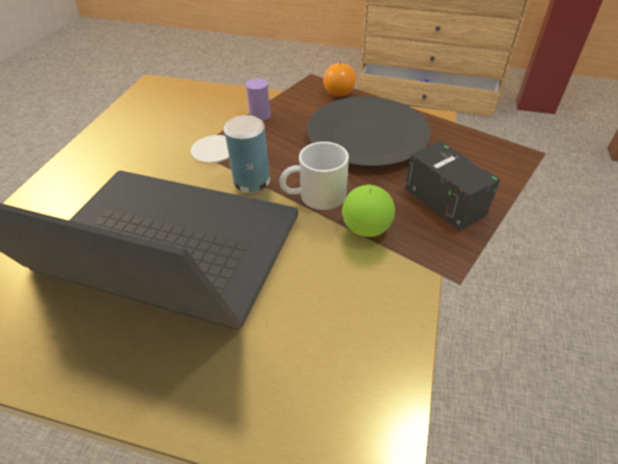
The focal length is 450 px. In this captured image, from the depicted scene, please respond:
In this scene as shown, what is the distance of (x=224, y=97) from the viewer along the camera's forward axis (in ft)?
3.415

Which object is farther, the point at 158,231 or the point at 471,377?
the point at 471,377

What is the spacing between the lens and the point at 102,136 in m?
0.937

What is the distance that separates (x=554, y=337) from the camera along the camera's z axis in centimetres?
154.5

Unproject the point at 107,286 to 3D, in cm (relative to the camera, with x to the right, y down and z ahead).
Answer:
(-27.7, 7.5, 62.1)

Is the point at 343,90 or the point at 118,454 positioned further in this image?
the point at 118,454

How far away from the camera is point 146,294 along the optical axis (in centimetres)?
58.9

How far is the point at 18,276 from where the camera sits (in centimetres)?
68.0

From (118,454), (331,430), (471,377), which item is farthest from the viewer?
(471,377)

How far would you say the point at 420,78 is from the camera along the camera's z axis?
8.784ft

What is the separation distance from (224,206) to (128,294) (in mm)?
218

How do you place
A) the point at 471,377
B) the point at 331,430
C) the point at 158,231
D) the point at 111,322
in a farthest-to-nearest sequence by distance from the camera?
the point at 471,377
the point at 158,231
the point at 111,322
the point at 331,430

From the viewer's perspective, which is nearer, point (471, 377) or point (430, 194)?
point (430, 194)

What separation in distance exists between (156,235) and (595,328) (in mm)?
1537

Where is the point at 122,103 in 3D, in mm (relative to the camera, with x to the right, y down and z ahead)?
(-426, -292, 1029)

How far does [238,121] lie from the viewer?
74.3 cm

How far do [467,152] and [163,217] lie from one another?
57.8 centimetres

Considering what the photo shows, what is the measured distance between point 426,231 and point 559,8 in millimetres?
2045

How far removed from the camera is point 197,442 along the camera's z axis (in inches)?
19.97

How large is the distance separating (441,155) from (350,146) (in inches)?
8.08

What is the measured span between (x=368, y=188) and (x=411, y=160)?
112mm

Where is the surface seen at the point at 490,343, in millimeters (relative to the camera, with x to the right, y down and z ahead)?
(616, 379, 1534)

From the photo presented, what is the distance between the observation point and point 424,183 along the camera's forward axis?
0.749 metres
